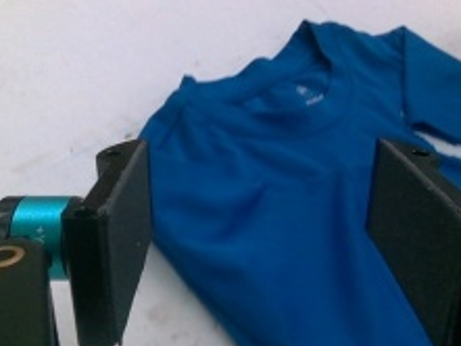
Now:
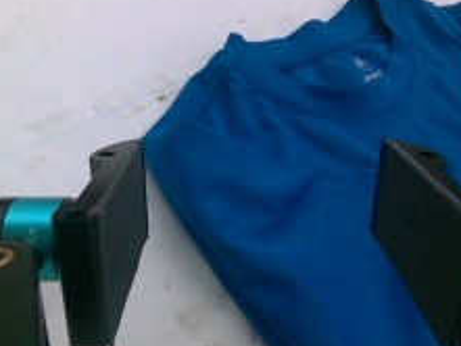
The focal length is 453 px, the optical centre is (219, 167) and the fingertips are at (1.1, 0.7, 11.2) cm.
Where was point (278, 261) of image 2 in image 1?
[230, 258]
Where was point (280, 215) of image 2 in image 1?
[233, 222]
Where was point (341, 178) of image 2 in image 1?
[288, 188]
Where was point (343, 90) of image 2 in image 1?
[287, 114]
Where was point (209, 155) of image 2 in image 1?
[170, 177]
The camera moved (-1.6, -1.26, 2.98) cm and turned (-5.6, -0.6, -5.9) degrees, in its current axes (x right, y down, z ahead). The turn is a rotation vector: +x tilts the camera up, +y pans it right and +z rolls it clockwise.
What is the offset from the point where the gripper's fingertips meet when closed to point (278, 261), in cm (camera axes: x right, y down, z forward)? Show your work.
Match in image 1: (230, 258)
Lens distortion: small
Corrected for the turn = (230, 258) rotated by (5.6, 0.6, 5.9) degrees = (228, 214)
Shift in x = 228 - 278 = -50 px
Pixels from centre = 228 - 219 = 9 px
Depth = (focal length · move right - pixels from centre · move ahead) / shift = (453 · (-1.6) - 9 · 2.98) / (-50) = (-724.8 - 26.82) / (-50) = -751.62 / (-50) = 15.0 cm
Right of the camera = (x - centre x) · depth / focal length = (278 - 219) · 15.0 / 453 = 2.0 cm
Down from the camera = (y - centre y) · depth / focal length = (261 - 167) · 15.0 / 453 = 3.1 cm
Offset = (right, down, depth) - fingertips = (2.0, 3.1, 15.0) - (1.1, 0.7, 11.2) = (0.9, 2.4, 3.8) cm
Between the fingers? no
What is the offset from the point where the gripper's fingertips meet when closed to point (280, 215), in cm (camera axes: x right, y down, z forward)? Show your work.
Match in image 1: (233, 222)
Lens distortion: small
Corrected for the turn = (233, 222) rotated by (5.6, 0.6, 5.9) degrees = (234, 179)
Shift in x = 234 - 280 = -46 px
Pixels from centre = 234 - 219 = 15 px
Depth = (focal length · move right - pixels from centre · move ahead) / shift = (453 · (-1.6) - 15 · 2.98) / (-46) = (-724.8 - 44.7) / (-46) = -769.5 / (-46) = 16.7 cm
Right of the camera = (x - centre x) · depth / focal length = (280 - 219) · 16.7 / 453 = 2.2 cm
Down from the camera = (y - centre y) · depth / focal length = (215 - 167) · 16.7 / 453 = 1.8 cm
Offset = (right, down, depth) - fingertips = (2.2, 1.8, 16.7) - (1.1, 0.7, 11.2) = (1.1, 1.1, 5.5) cm
Between the fingers? no
